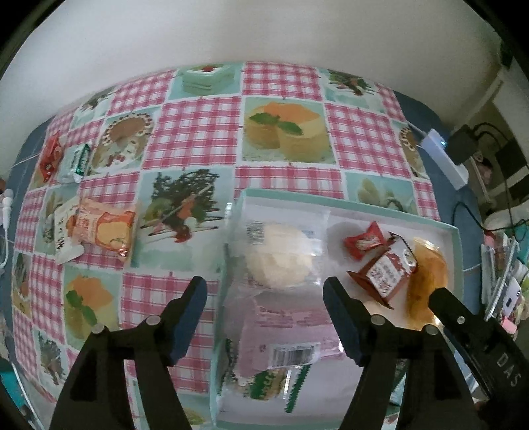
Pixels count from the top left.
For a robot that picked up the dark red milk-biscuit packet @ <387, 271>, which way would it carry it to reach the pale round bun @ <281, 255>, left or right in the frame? left
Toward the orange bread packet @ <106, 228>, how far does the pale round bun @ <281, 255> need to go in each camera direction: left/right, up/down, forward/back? left 6.6 inches, up 0.7 inches, forward 0.5 inches
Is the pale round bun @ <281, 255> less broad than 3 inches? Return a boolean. true
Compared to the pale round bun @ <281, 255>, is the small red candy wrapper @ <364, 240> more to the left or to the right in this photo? right
